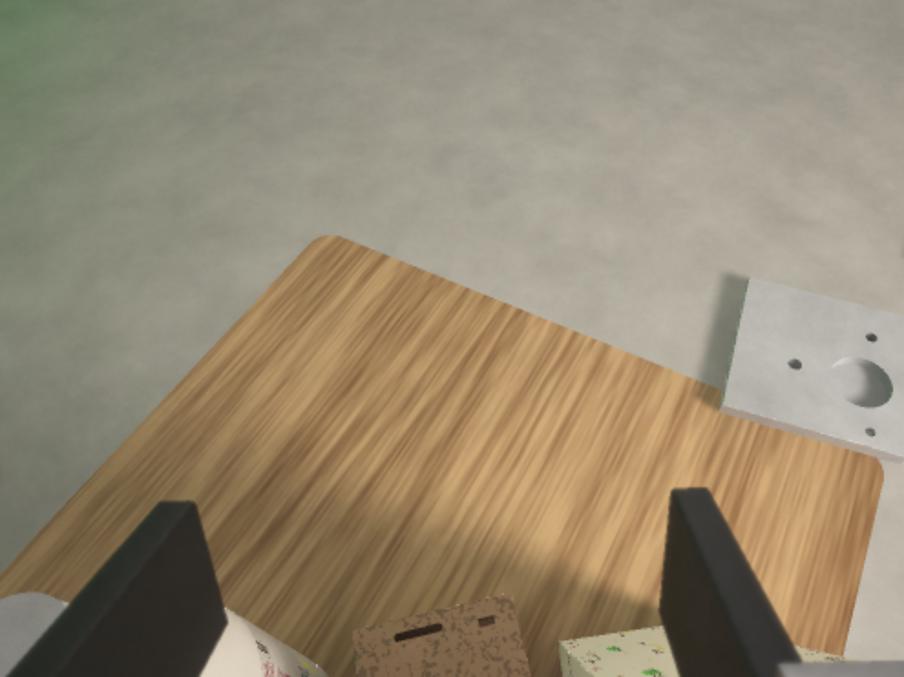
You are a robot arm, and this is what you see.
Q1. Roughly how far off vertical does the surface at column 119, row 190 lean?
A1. 90°.

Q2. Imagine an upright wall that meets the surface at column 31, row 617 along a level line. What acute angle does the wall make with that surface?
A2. 90°.

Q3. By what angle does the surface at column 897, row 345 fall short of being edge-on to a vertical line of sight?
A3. 90°.

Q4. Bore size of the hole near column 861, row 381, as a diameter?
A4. 41 mm.

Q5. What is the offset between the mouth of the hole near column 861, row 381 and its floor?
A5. 8 mm.

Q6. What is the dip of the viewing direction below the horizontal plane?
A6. 53°.

